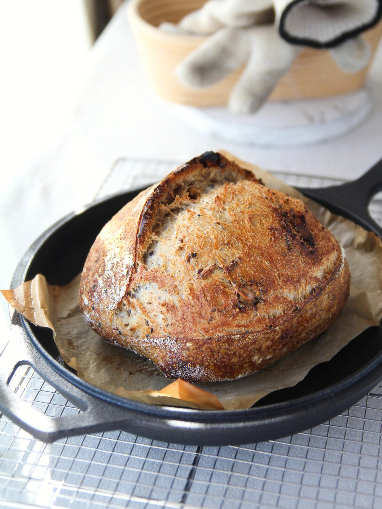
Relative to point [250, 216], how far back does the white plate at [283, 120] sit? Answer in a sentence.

The white plate at [283, 120] is farther from the camera than point [250, 216] by 344 millimetres.

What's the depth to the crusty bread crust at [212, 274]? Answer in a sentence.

The camera is separated from the crusty bread crust at [212, 274] by 527 millimetres.

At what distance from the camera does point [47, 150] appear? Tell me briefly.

The range from the camera to point [47, 150] is 944 millimetres.

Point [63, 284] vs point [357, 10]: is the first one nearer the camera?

Yes.

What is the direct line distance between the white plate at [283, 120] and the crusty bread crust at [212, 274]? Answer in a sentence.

The segment joining the white plate at [283, 120] and the crusty bread crust at [212, 274] has a length of 414 millimetres.

